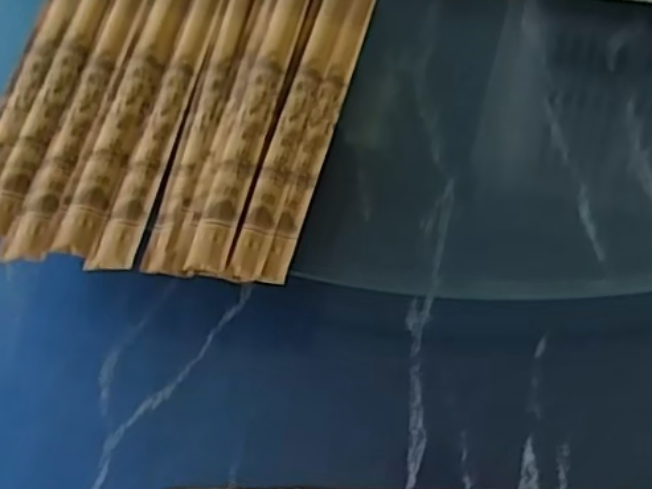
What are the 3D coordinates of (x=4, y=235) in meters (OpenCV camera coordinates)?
(-0.180, -0.004, 0.466)

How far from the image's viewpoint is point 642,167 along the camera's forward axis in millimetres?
484

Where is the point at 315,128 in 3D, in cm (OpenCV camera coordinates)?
(-0.5, -7.1, 48.5)

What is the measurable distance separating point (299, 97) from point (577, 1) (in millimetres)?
228

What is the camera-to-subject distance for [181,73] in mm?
531

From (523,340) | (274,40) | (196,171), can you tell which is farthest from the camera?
(274,40)

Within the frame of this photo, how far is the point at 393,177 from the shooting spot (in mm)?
511

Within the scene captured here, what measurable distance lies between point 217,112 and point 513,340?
0.232 meters

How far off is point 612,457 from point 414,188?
0.697ft

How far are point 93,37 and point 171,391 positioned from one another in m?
0.266

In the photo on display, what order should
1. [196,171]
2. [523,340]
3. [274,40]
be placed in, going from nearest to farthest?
1. [523,340]
2. [196,171]
3. [274,40]

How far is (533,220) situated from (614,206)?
5.3 centimetres

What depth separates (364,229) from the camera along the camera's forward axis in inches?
19.19

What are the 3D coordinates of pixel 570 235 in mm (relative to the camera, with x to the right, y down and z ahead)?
(152, -6, 462)

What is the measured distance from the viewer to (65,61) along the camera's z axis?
1.802ft

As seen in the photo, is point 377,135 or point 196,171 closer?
point 196,171

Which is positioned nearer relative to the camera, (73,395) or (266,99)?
(73,395)

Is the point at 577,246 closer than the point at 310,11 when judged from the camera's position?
Yes

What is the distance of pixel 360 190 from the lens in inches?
19.96

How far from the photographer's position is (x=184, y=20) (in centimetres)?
56.4

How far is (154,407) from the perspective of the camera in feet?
1.428

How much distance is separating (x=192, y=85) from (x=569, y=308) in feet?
0.922

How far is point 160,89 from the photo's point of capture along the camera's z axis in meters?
0.526
